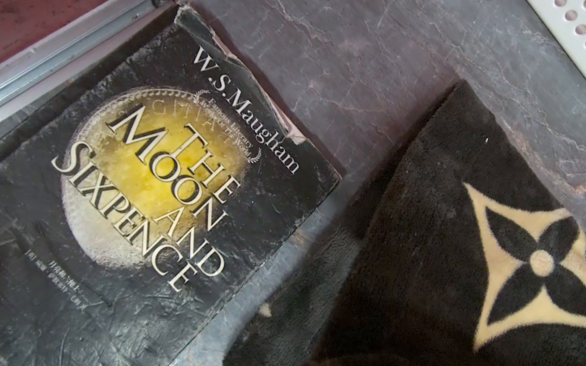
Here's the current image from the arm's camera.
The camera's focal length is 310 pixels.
[request] Is pixel (504, 31) farther from the camera than the book at (108, 223), or is it the other way around?
[reply] pixel (504, 31)
[request] Is pixel (208, 317) farther from the camera than pixel (429, 103), or is it the other way around?
[reply] pixel (429, 103)
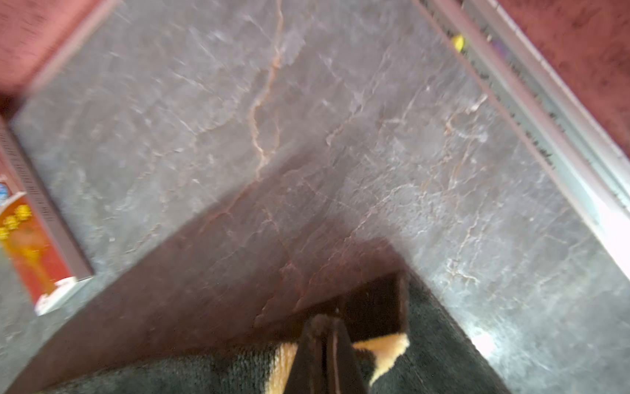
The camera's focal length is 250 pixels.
[request] Is pixel (397, 278) farther from the camera than pixel (248, 238), or is it the other way around?
[reply] pixel (248, 238)
[request] Is pixel (296, 48) farther from the camera than pixel (126, 46), or is it the other way around?
[reply] pixel (126, 46)
